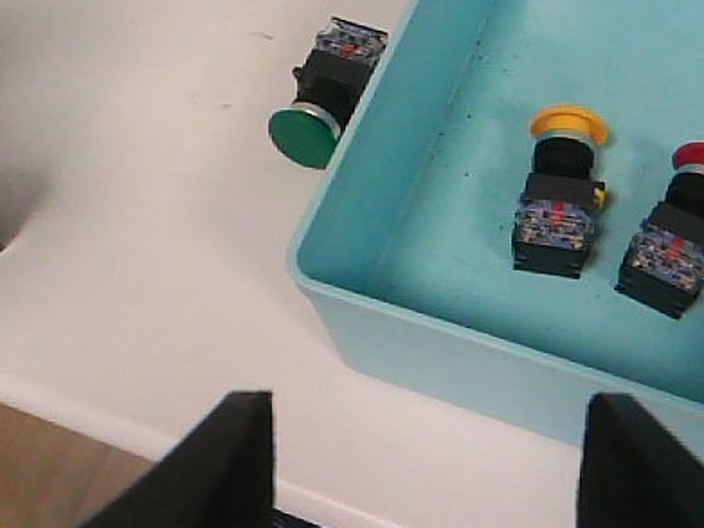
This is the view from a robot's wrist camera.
[INFO] the point at x=514, y=289 depth estimate: 41 cm.
[INFO] more distant of the point at x=279, y=494 / the point at x=85, y=27: The point at x=85, y=27.
[INFO] estimated depth of the point at x=11, y=523: 116 cm.
[INFO] camera-to-point at x=283, y=453 distance: 39 cm.
[INFO] camera depth of the point at x=130, y=512: 9 cm.
[INFO] the point at x=564, y=527 z-depth: 37 cm.
